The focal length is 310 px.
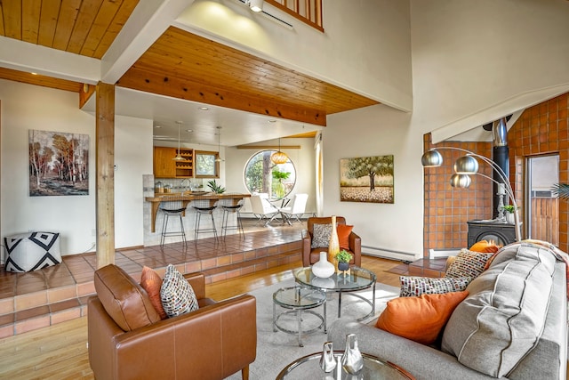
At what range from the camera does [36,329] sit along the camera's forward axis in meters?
2.98

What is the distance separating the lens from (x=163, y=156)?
8.24 m

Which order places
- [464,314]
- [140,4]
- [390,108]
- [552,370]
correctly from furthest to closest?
[390,108]
[140,4]
[464,314]
[552,370]

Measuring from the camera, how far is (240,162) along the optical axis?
1029cm

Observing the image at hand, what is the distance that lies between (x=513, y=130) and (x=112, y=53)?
5.86 metres

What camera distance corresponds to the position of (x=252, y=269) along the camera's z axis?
4.93 metres

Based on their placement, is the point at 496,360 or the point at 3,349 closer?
the point at 496,360

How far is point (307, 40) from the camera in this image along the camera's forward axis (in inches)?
134

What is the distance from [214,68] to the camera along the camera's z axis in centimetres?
387

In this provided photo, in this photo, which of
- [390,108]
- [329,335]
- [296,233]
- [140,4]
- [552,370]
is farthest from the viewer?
[296,233]

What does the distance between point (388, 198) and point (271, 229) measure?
3365 mm

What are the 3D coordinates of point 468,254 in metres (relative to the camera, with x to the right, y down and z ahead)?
(1.57, 0.54, 2.59)

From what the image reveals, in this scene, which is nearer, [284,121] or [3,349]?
[3,349]

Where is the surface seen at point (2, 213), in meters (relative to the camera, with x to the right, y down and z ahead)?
(-3.93, 0.32, 4.25)

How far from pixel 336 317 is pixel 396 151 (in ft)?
11.0

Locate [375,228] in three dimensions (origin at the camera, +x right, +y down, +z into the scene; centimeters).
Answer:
(172, 72, 574)

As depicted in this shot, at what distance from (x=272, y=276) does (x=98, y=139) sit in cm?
298

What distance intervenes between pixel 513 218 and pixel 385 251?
79.0 inches

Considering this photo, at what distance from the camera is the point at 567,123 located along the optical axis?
4.05 m

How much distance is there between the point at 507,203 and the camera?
4.74m

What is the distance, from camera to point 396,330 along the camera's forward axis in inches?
60.7

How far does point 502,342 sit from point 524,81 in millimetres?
4309

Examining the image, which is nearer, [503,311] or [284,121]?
[503,311]
